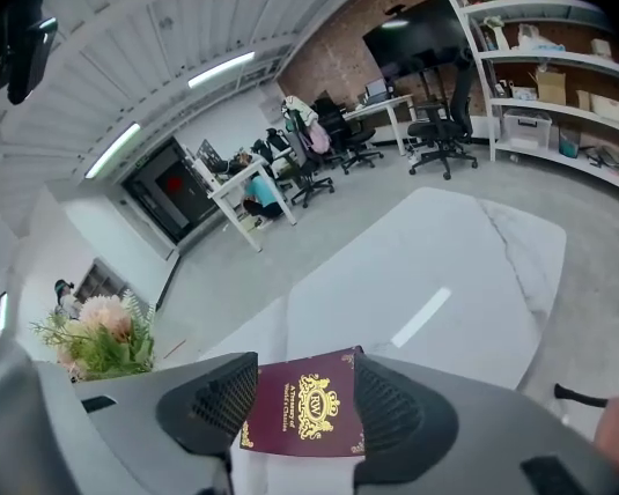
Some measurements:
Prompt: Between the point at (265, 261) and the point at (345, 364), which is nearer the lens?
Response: The point at (345, 364) is closest.

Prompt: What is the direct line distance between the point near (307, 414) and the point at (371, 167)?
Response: It comes to 2.59 metres.

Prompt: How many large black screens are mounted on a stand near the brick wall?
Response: One screen.

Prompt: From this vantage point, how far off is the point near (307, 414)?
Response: I'd say 0.19 metres.

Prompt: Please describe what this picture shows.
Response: The picture shows a wide-angle view of an office or workshop in which a gripper is positioned at a dark red, gold-decorated item on a white table, with flowers, desks, office chairs and shelves in the surroundings.

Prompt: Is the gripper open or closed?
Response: The gripper is open, with a gap between its two fingers.

